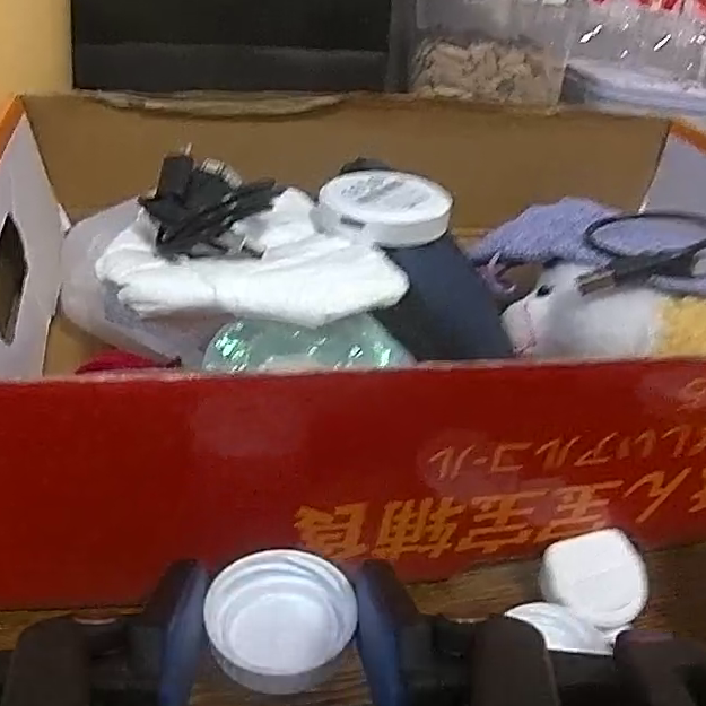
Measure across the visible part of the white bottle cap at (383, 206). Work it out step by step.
Real size ≈ 4.0 cm
Edges: (320, 191), (448, 223)
Size in the image = √((448 − 320)² + (223 − 191)²) = 132 px
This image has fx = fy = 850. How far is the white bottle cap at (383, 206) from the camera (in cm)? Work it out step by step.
Distance = focal length × real size ÷ size in the image = 850 × 4.0 ÷ 132 = 25.8 cm
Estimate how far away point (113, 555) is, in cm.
18.7
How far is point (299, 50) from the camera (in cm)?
48.8
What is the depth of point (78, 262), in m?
0.28
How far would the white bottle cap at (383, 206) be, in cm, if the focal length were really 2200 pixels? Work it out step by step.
Distance = focal length × real size ÷ size in the image = 2200 × 4.0 ÷ 132 = 66.7 cm
